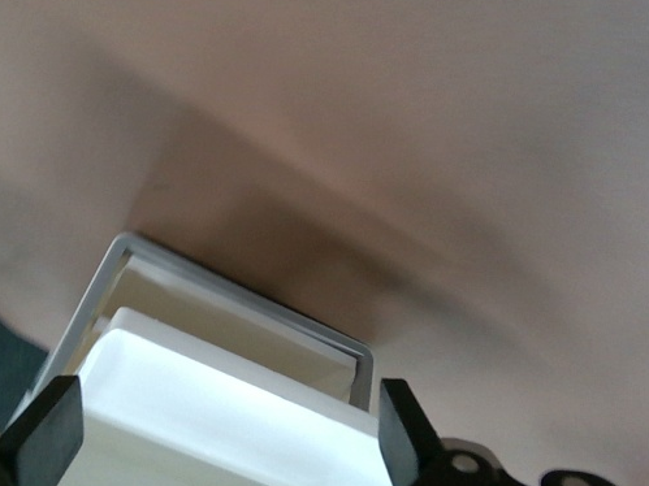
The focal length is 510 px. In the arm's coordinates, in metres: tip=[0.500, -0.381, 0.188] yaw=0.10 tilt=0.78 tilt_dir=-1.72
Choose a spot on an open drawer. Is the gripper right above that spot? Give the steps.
Open drawer: pixel (230, 419)
Spot straight below the gripper: (320, 79)
Offset right in the picture ≈ -0.017 m
Offset up in the picture ≈ -0.123 m
Picture right, in the arm's axes = (cos(yaw), sin(yaw)) = (cos(0.10), sin(0.10)) = (0.995, 0.100)
Picture up, in the arm's axes = (-sin(yaw), cos(yaw)) = (-0.100, 0.995)
Move = offset right × picture right + offset up × picture up = -0.017 × (0.995, 0.100) + (-0.123) × (-0.100, 0.995) = (-0.005, -0.124) m
Goal = tip + move = (0.500, -0.381) + (-0.005, -0.124) = (0.495, -0.505) m
Length of the move = √((-0.005)² + (-0.124)²) = 0.124 m
Lined up (within 0.02 m)? 0.124 ≥ 0.02, so no
